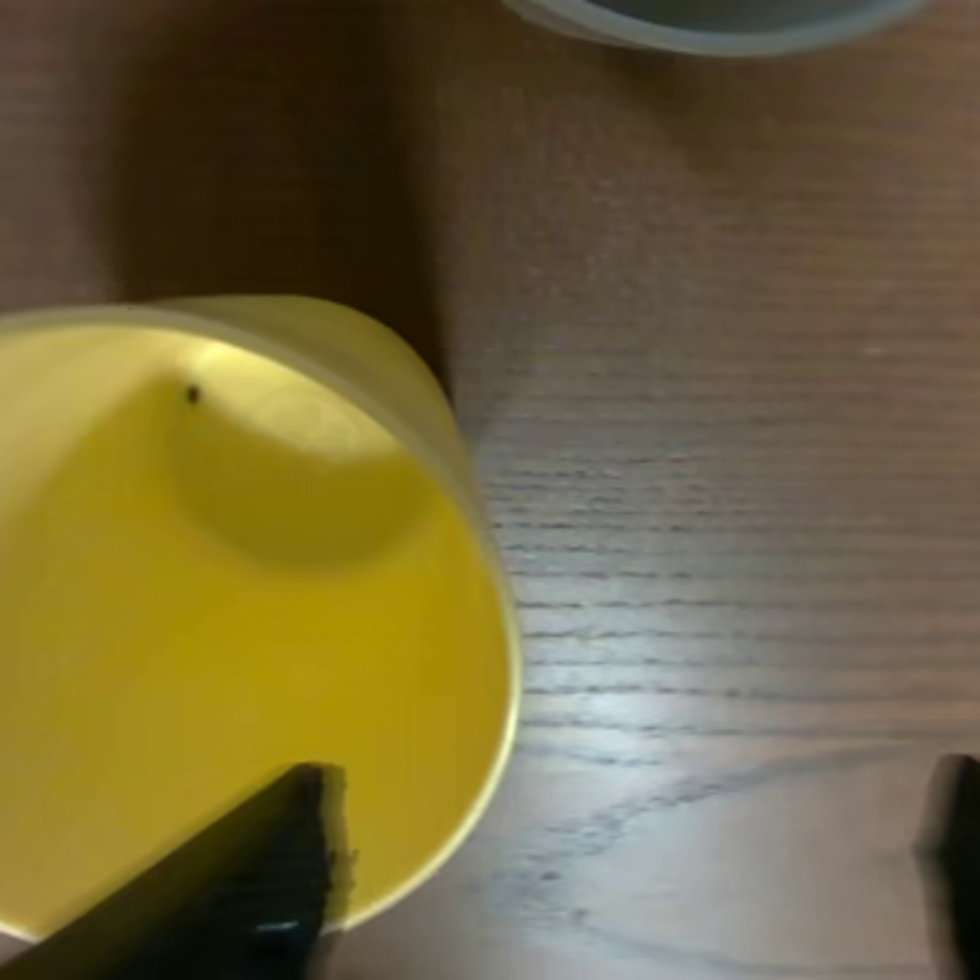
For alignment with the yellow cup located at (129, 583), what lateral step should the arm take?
Best guess: 8 cm to the left.
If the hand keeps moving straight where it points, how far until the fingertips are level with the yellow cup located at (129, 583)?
The yellow cup located at (129, 583) is 5 cm ahead.
